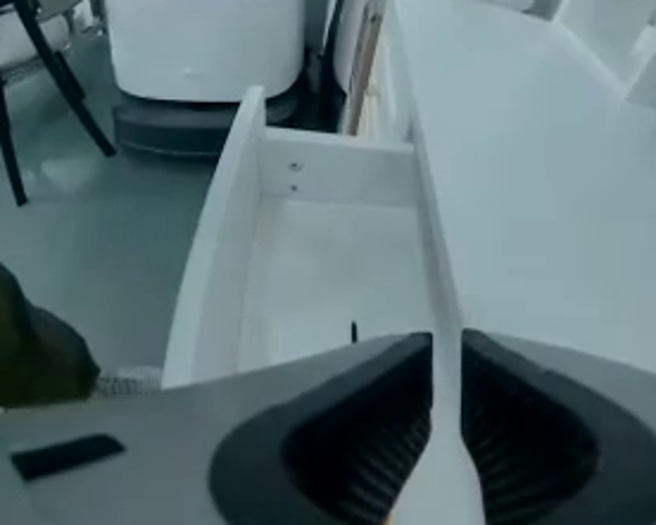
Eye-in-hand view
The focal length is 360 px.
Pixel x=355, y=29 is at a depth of 96 cm.
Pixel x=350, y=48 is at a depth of 100 cm.
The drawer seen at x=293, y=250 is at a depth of 36 cm.
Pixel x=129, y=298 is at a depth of 101 cm.
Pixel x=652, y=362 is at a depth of 18 cm.
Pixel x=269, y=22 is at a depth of 87 cm.
